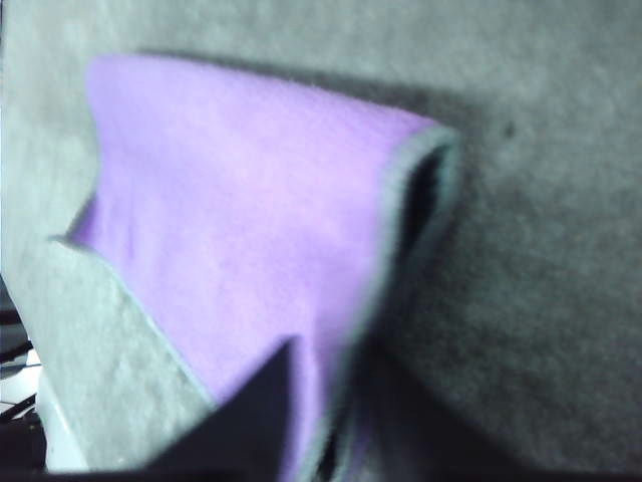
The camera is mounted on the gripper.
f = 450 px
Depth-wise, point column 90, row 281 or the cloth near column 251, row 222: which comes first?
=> cloth near column 251, row 222
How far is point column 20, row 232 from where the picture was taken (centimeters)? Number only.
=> 49
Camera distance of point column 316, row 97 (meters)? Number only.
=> 0.12
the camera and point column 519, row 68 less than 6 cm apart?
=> no
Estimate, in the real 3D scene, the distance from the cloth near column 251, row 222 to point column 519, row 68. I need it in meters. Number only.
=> 0.09
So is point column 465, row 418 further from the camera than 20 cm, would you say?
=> no
